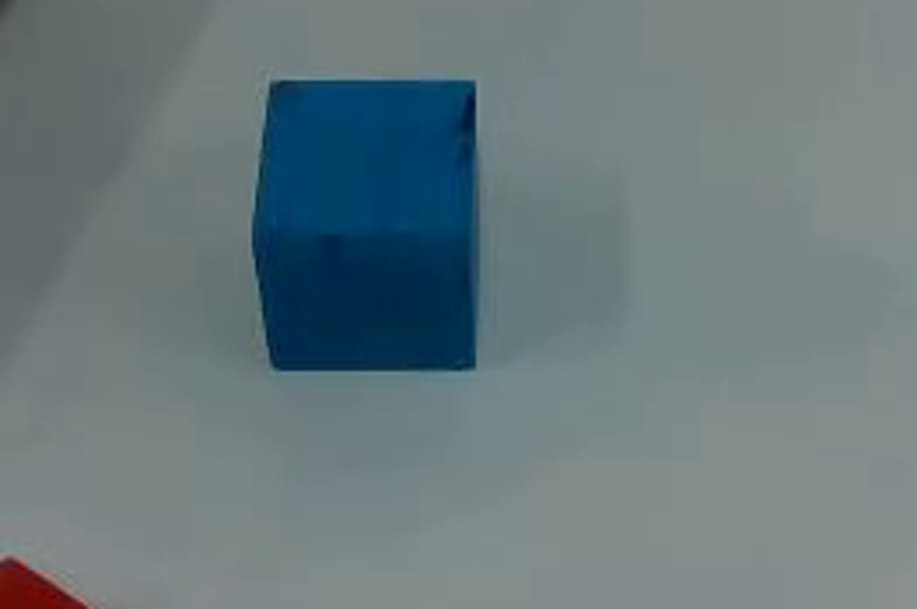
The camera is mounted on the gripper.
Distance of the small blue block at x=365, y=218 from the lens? It's about 47.1 centimetres away.
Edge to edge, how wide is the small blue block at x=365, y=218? I'd say 4.9 centimetres.
